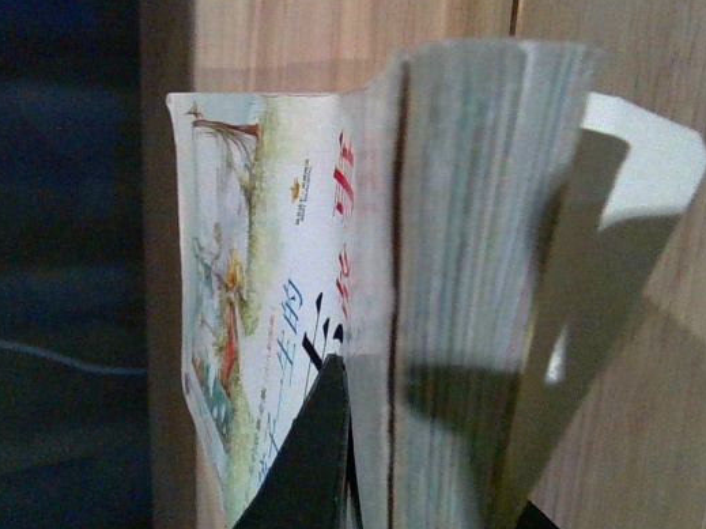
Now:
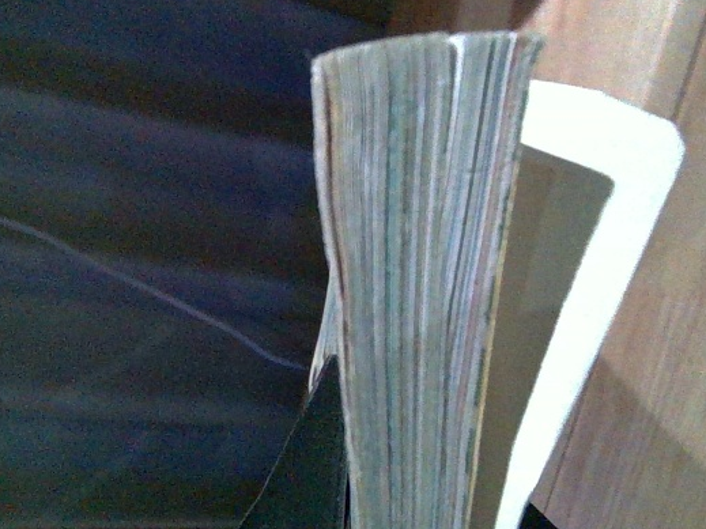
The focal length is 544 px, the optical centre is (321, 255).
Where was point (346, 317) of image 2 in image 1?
moved
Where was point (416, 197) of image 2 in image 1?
moved
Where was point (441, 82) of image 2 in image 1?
moved
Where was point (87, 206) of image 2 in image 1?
out of view
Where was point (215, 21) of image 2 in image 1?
out of view
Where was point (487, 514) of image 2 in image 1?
on the gripper
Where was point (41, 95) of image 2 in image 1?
out of view
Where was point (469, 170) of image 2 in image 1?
moved
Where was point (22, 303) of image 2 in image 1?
out of view
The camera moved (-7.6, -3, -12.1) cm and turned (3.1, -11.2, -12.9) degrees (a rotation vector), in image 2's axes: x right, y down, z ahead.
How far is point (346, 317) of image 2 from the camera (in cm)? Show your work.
In image 1: it moved, so can't triangulate
Depth ≈ 6.2 cm
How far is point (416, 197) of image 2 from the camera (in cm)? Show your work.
In image 1: it moved, so can't triangulate
Depth ≈ 5.9 cm
